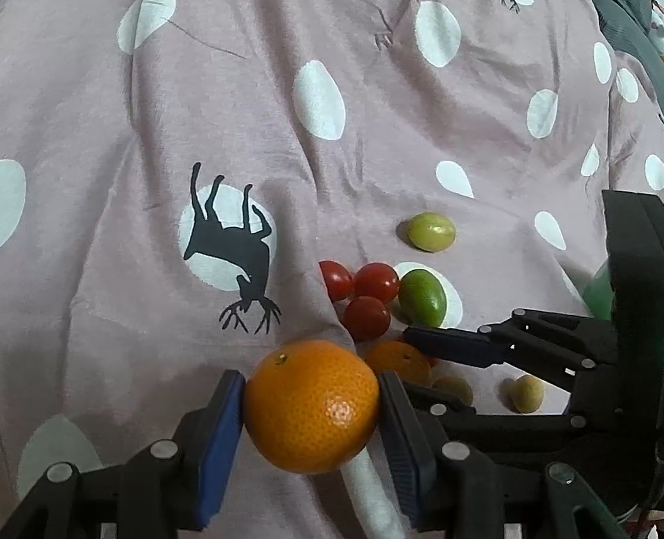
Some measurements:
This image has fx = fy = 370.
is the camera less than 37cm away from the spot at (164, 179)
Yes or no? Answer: Yes.
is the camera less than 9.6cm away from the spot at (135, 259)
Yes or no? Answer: No.
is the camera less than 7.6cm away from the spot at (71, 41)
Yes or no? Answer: No.
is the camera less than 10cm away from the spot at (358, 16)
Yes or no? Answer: No.
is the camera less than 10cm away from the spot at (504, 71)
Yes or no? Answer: No.
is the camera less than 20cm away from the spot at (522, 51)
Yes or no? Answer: No.
